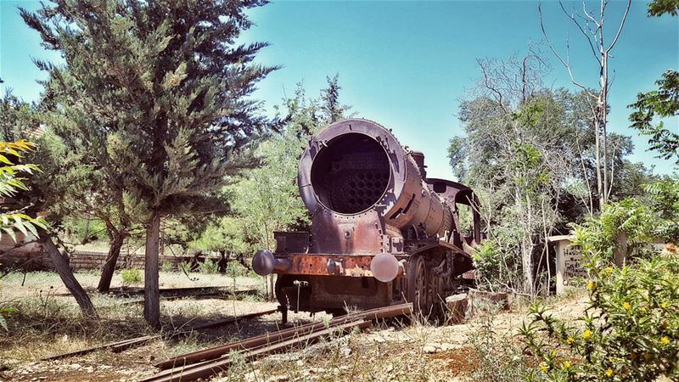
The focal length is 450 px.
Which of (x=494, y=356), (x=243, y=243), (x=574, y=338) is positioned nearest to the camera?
(x=574, y=338)

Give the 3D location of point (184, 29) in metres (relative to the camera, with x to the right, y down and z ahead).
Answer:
(-2.58, -2.69, 7.58)

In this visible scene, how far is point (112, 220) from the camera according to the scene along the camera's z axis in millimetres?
8695

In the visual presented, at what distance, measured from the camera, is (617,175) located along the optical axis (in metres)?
22.9

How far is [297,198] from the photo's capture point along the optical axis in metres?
13.0

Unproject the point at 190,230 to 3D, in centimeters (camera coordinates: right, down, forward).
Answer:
(-324, 86, 990)

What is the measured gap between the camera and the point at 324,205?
726 cm

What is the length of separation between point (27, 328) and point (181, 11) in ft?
17.0

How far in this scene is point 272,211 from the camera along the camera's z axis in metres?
12.6

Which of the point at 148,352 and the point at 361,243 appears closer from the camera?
the point at 148,352

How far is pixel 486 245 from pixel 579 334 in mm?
9648

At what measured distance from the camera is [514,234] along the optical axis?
43.2 feet

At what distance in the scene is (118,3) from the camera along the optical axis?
6.95 meters

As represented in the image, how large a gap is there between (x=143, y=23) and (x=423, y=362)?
21.3 feet

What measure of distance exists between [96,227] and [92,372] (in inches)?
970

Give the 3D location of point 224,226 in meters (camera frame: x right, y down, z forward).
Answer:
(-4.95, 1.51, 19.56)

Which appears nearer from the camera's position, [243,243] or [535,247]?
[535,247]

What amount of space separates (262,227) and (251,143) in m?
5.83

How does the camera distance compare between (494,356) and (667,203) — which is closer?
(494,356)

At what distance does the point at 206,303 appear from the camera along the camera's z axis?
11.0 metres

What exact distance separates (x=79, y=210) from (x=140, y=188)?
3.86ft

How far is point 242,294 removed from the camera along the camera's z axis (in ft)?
42.9

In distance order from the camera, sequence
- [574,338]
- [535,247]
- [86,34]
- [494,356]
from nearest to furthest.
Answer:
1. [574,338]
2. [494,356]
3. [86,34]
4. [535,247]
